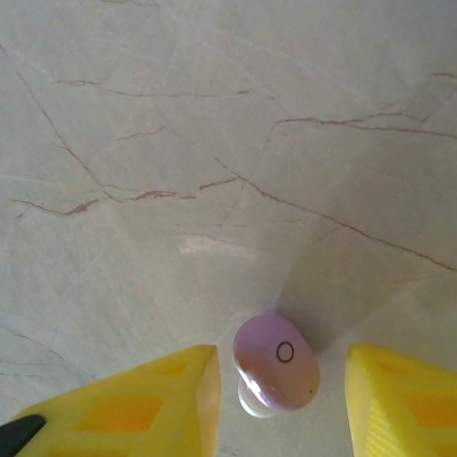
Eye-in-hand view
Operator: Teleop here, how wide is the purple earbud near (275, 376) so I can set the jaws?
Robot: 0.7 in.
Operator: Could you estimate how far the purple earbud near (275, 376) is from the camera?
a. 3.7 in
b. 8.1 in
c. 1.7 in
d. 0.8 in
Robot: a.
